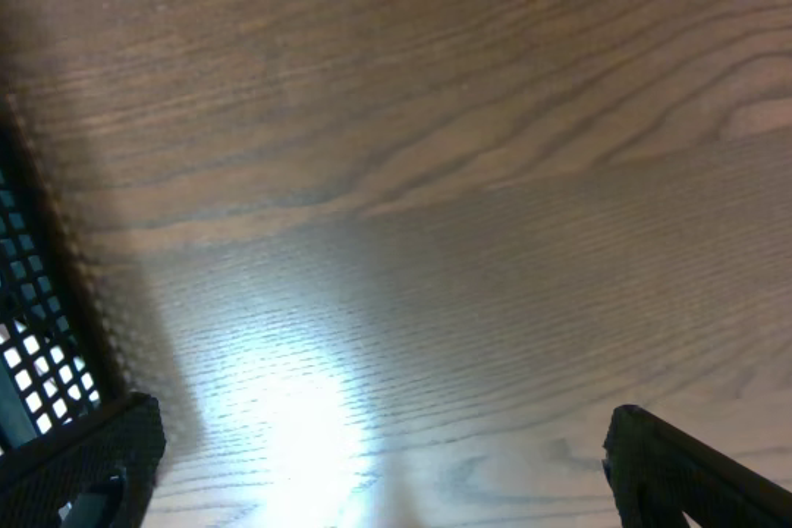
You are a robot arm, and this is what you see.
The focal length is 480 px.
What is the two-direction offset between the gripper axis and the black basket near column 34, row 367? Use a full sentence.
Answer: The alignment correction needed for the black basket near column 34, row 367 in the gripper's own frame is 18cm to the left and 8cm down.
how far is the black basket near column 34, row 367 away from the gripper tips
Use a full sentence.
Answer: The distance separating the black basket near column 34, row 367 from the fingertips is 23cm.
